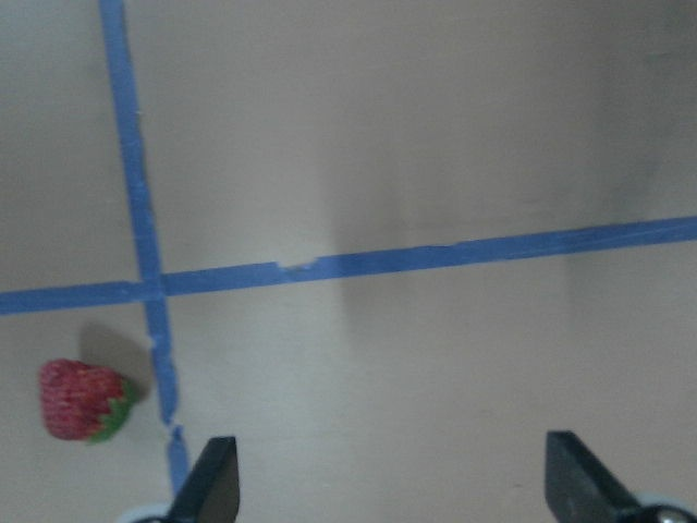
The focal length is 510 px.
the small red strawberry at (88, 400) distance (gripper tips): 4.7 in.
